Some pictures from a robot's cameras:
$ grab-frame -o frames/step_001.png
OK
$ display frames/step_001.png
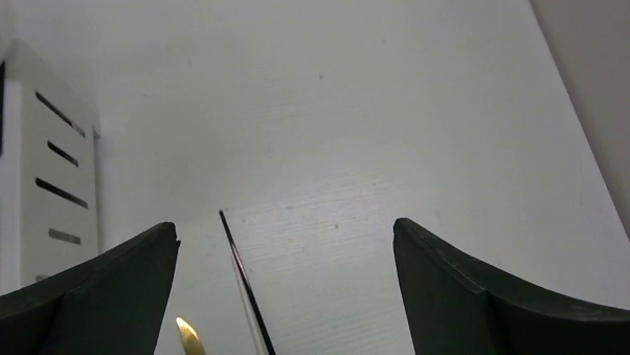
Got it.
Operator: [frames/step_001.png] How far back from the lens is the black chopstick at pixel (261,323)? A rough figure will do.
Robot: 35 centimeters.
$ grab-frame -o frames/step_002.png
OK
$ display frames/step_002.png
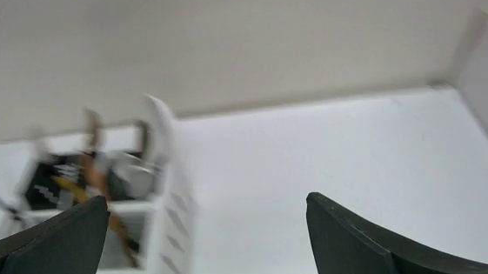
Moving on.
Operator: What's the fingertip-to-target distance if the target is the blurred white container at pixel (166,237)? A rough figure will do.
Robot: 28 centimeters.
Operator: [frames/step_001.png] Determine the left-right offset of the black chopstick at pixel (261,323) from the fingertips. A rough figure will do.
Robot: Left by 3 centimeters.
